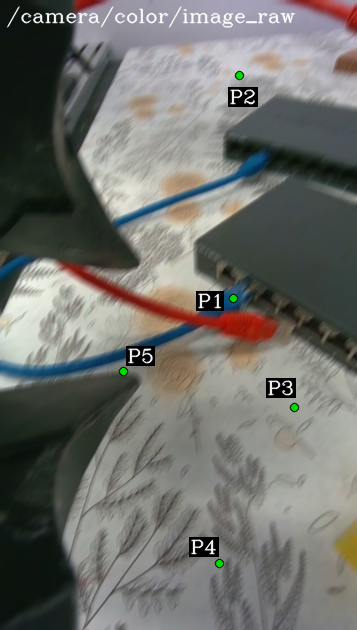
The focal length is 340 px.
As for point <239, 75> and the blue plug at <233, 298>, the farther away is point <239, 75>.
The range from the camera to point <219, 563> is 12.6 cm.
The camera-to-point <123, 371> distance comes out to 18.3 cm.
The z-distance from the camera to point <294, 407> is 16.4 cm.
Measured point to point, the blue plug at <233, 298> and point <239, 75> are 43.4 cm apart.
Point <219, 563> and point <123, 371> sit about 9.7 cm from each other.
